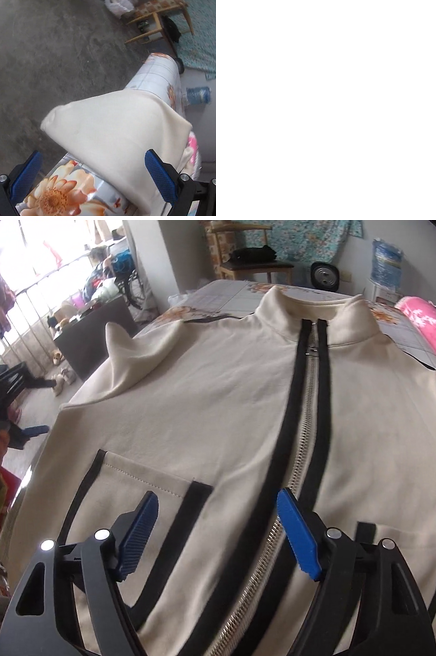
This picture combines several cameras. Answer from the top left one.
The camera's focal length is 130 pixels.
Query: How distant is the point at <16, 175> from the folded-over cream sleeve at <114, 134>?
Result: 0.129 m.
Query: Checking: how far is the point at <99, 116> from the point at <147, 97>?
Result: 0.093 m.
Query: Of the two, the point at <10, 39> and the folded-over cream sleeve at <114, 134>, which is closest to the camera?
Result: The folded-over cream sleeve at <114, 134>.
